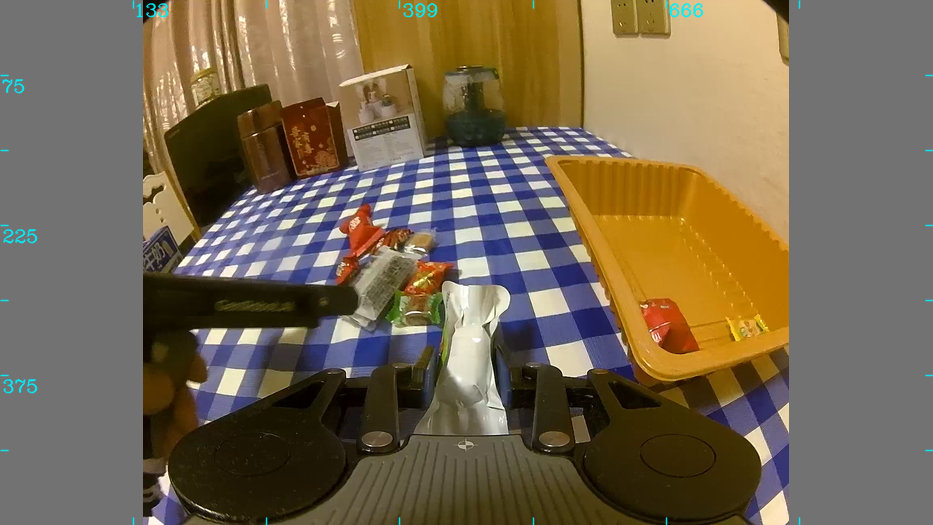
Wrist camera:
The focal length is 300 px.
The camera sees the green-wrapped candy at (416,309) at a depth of 220mm.
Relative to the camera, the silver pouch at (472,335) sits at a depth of 140mm.
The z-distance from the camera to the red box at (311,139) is 509mm.
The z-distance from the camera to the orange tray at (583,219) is 199mm.
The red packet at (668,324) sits 154mm from the camera.
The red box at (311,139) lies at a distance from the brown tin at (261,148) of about 117mm.
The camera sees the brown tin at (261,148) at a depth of 483mm.
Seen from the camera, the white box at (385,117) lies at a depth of 478mm.
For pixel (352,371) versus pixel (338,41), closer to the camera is pixel (352,371).
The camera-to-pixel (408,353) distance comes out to 207mm.
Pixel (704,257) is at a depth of 246mm.
